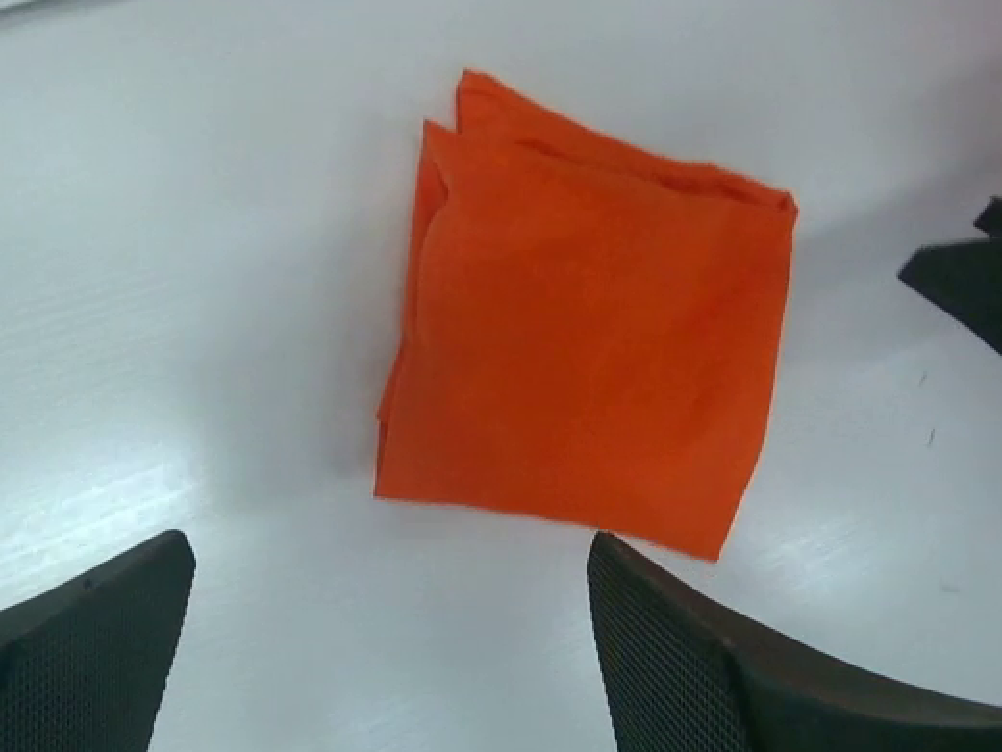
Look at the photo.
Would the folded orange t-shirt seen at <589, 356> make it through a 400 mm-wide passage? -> Yes.
